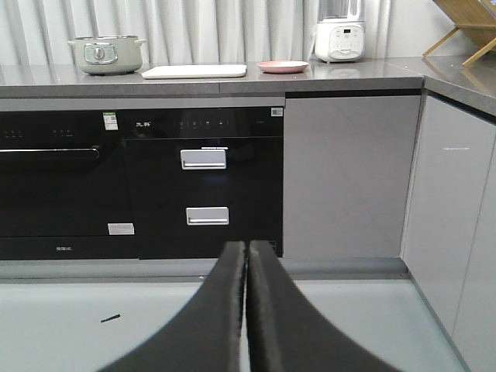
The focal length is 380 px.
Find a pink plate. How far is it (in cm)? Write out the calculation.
Location: (271, 66)
Edge pixels: (259, 67), (306, 67)
Size in pixels = 306 - 259 = 47 px
Real size: about 17.5 cm
Distance = focal length * real size / size in pixels = 380 * 17.5 / 47 = 141.5 cm
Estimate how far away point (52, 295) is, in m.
1.553
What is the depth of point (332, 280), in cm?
157.3
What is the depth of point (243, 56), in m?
1.864
